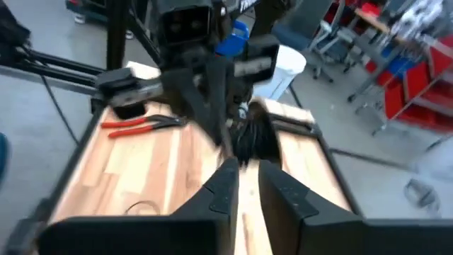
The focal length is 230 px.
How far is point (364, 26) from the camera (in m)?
3.56
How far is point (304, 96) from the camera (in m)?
2.94
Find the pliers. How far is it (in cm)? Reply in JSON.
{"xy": [165, 121], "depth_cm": 63.6}
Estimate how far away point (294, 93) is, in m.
2.88
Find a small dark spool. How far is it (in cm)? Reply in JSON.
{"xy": [255, 142], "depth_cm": 17.2}
